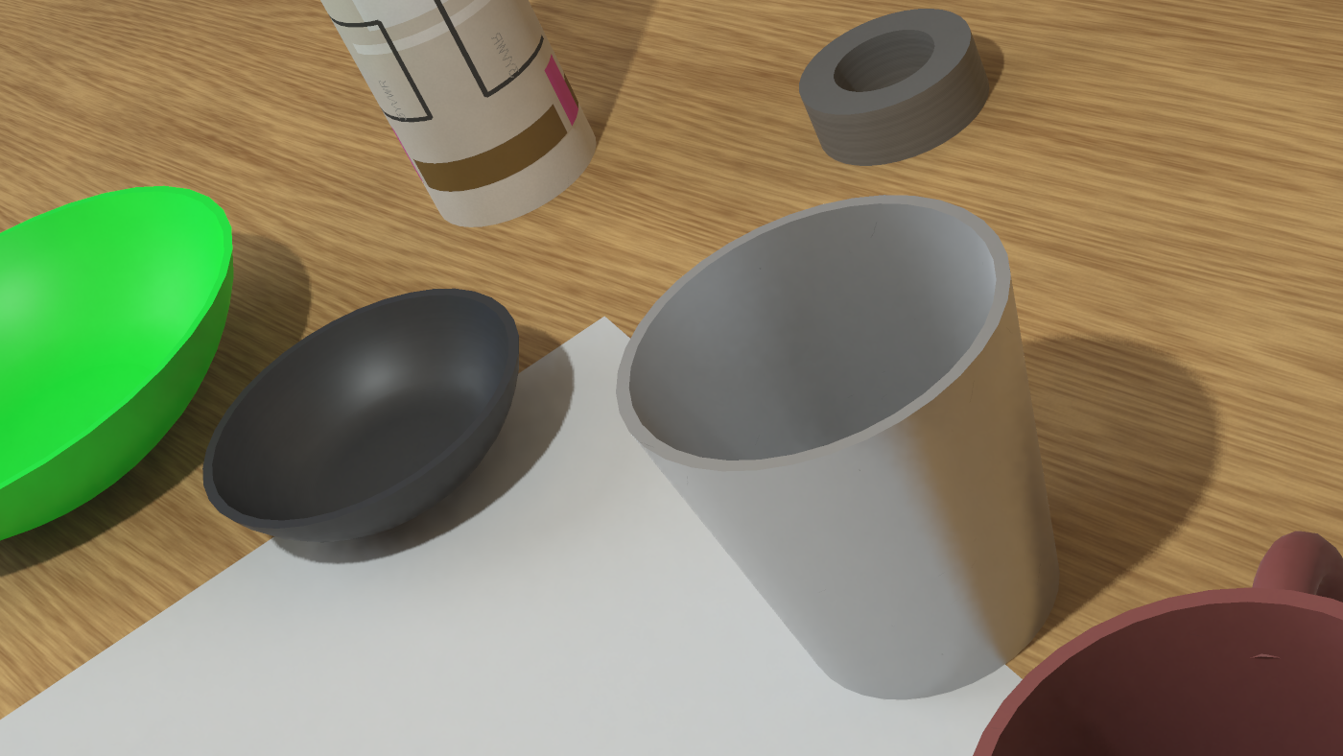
How long does the cup @ (x=891, y=506) measure from end to end? Answer in cm.
10.7 cm
Which one's nearer, the cup @ (x=891, y=506) or the roll of tape?
the cup
Do you know how wide the cup @ (x=891, y=506) is? Answer in cm.
7.6 cm
